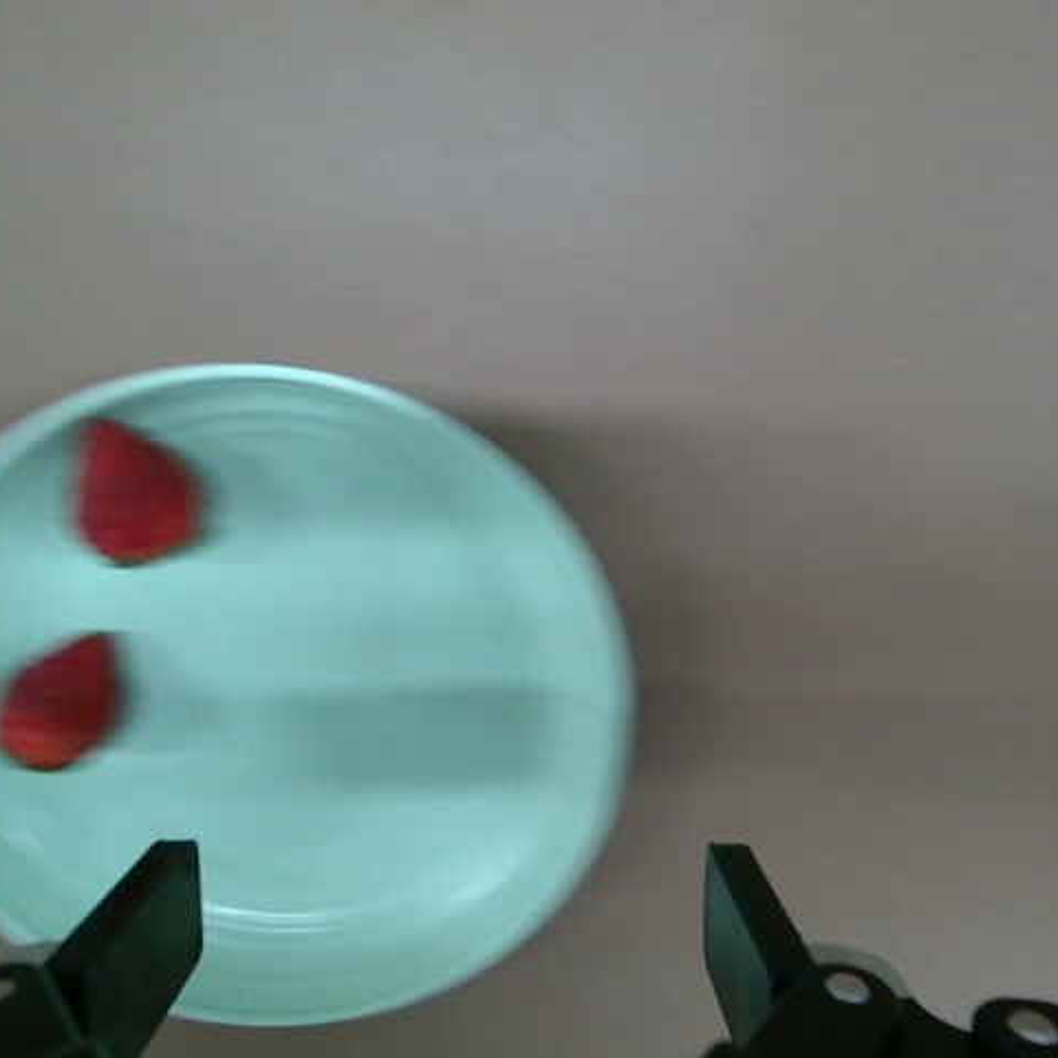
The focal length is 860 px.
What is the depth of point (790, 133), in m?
0.225
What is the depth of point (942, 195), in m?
0.232
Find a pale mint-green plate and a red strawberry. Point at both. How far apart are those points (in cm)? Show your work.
Pale mint-green plate: at (378, 673), depth: about 25.3 cm
Red strawberry: at (58, 704), depth: about 22.4 cm
Offset in the image plane: about 8.0 cm
Depth offset = 25.3 - 22.4 = 2.9 cm
Distance = sqrt(offset in the image plane^2 + depth offset^2) = sqrt(8.0^2 + 2.9^2) = 8.5 cm
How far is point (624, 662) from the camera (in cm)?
26.1
